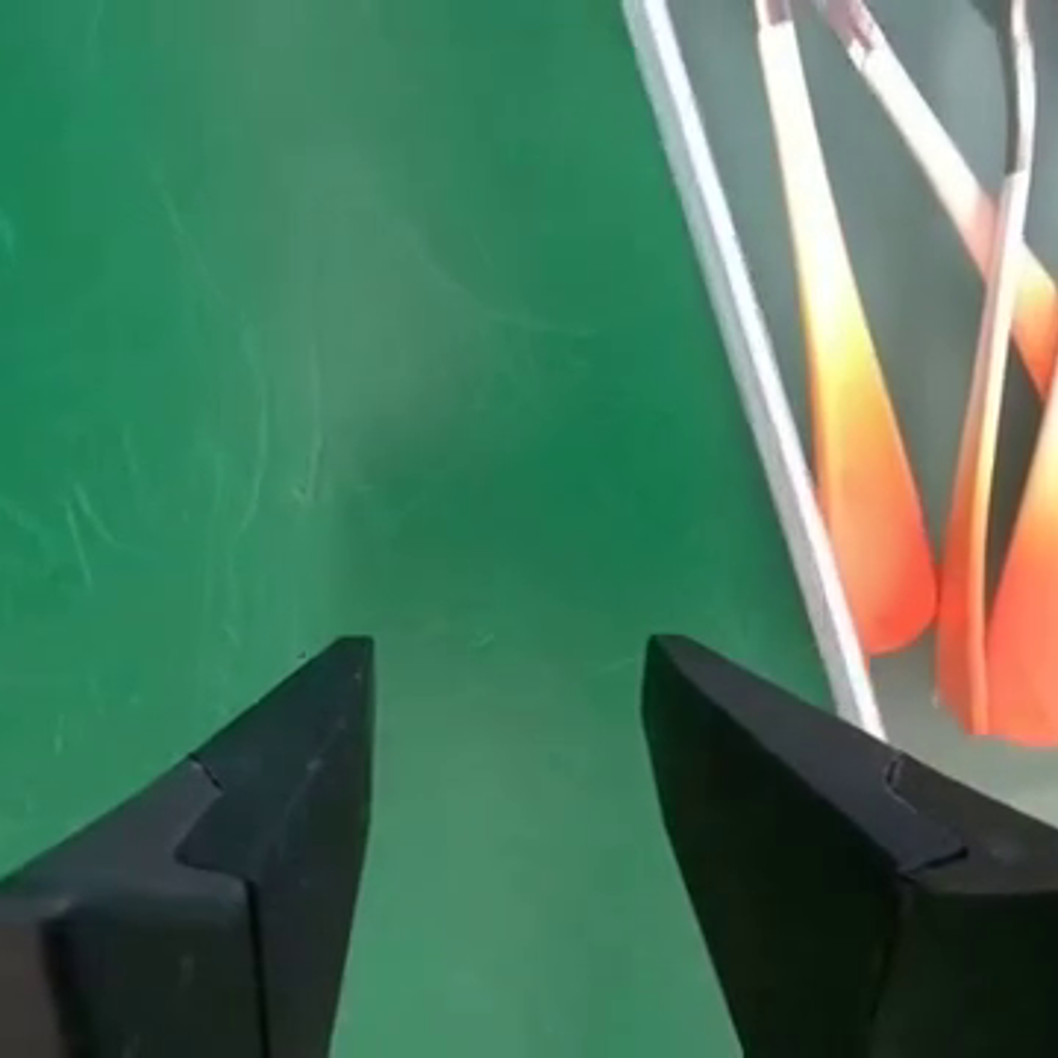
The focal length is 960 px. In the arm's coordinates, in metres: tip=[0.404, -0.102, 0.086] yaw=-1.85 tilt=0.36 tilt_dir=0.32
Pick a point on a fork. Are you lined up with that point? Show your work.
Fork: pixel (1038, 618)
Going straight down, the gripper lands at: (581, 593)
Error right in the picture ~ 0.080 m
Error up in the picture ~ -0.001 m
Picture right, in the arm's axes = (cos(yaw), sin(yaw)) = (cos(-1.85), sin(-1.85)) = (-0.276, -0.961)
Picture up, in the arm's axes = (-sin(yaw), cos(yaw)) = (0.961, -0.276)
Move = error right * picture right + error up * picture up = 0.080 * (-0.276, -0.961) + (-0.001) * (0.961, -0.276) = (-0.023, -0.077) m
New position = tip + move = (0.404, -0.102) + (-0.023, -0.077) = (0.381, -0.179) m
Distance to move = sqrt((-0.023)**2 + (-0.077)**2) = 0.080 m
Lined up (within 0.02 m)? 0.080 >= 0.02, so no
